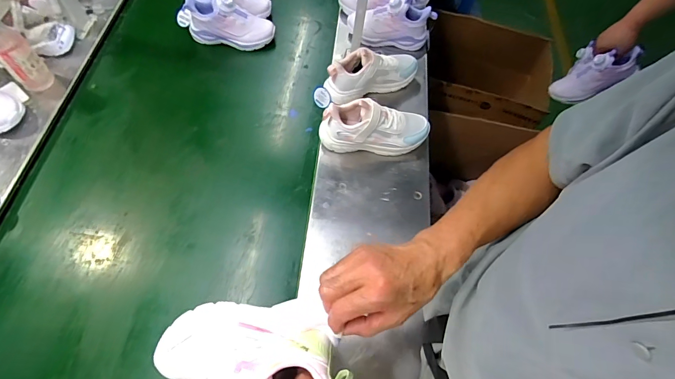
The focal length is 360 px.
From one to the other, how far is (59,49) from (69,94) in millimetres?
101

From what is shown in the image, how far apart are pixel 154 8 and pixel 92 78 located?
282 mm

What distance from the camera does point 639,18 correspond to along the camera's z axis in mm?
869

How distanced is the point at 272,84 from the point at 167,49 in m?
0.301

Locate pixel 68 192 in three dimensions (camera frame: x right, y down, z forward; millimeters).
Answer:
(-537, 6, 717)

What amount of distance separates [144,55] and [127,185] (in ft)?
1.226

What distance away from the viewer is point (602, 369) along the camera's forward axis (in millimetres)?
219

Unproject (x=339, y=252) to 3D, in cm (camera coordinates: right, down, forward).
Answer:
(0.4, 11.8, 67.2)

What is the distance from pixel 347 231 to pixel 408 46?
52.1 cm

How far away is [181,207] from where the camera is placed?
74.0 cm

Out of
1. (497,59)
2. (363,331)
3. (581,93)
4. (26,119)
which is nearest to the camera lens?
(363,331)

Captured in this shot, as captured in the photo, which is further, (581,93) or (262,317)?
(581,93)

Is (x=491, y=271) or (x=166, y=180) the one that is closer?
(x=491, y=271)

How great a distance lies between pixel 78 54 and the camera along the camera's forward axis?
0.865 meters

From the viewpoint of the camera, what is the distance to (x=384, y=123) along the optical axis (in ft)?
2.387

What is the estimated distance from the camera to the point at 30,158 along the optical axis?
0.727m

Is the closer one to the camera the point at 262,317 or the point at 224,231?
the point at 262,317

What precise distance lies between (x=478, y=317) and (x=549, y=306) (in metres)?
0.101

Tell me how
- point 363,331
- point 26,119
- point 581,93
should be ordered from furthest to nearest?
point 581,93 > point 26,119 > point 363,331

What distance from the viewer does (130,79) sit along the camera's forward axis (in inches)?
34.28

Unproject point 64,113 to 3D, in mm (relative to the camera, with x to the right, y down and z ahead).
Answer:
(-601, -168, 790)

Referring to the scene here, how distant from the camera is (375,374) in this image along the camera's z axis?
23.14 inches

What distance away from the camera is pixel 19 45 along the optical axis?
724 millimetres
